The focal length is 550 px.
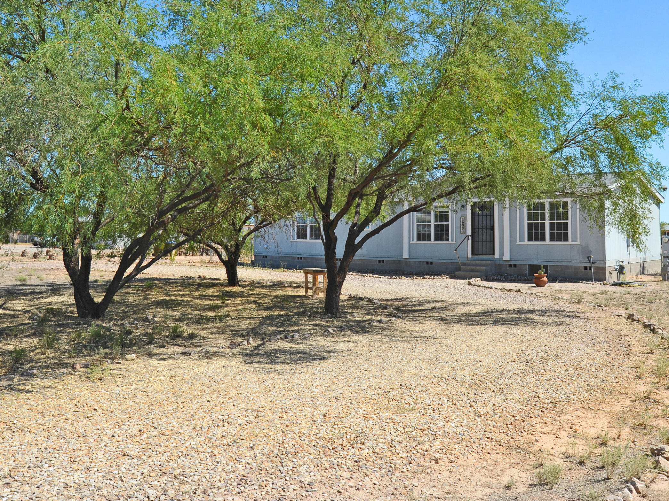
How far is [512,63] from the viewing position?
8969mm

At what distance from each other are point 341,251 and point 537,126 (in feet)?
55.5

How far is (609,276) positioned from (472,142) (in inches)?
525

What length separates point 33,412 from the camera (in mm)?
5016

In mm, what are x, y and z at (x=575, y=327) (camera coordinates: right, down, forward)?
(4296, 1376, 9624)

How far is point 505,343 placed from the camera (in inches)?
321

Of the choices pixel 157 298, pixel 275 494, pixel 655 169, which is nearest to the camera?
pixel 275 494

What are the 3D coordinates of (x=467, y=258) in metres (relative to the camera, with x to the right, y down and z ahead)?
(5.21, 0.32, 21.28)

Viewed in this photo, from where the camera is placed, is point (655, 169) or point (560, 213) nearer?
point (655, 169)

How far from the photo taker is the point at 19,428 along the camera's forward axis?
181 inches

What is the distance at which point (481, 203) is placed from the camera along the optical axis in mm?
14906

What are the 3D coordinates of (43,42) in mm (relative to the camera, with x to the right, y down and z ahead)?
(-3811, -2724, 7370)

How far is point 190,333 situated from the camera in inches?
360

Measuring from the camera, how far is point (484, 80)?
7930 millimetres

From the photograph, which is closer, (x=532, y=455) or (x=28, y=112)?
(x=532, y=455)

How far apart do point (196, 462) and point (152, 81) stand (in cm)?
427

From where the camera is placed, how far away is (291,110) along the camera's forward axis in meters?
6.82

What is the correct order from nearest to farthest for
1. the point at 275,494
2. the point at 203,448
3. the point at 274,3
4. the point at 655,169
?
1. the point at 275,494
2. the point at 203,448
3. the point at 274,3
4. the point at 655,169

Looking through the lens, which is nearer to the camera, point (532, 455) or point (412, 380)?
point (532, 455)

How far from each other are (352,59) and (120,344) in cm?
575

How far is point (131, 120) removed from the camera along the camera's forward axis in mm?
6424

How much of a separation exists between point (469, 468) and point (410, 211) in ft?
23.8

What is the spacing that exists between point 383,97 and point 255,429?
6195 millimetres
